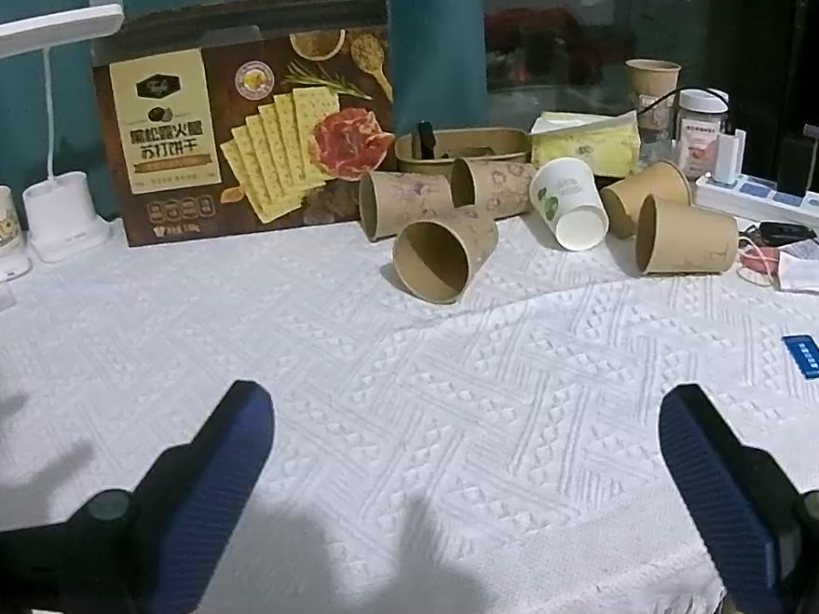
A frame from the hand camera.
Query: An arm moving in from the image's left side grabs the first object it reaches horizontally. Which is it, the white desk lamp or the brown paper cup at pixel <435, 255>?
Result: the white desk lamp
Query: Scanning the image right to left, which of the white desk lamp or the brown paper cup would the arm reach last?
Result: the white desk lamp
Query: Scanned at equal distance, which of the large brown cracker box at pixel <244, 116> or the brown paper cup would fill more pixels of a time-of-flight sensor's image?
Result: the large brown cracker box
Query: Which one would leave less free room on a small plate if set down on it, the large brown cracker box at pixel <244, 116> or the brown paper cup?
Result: the large brown cracker box
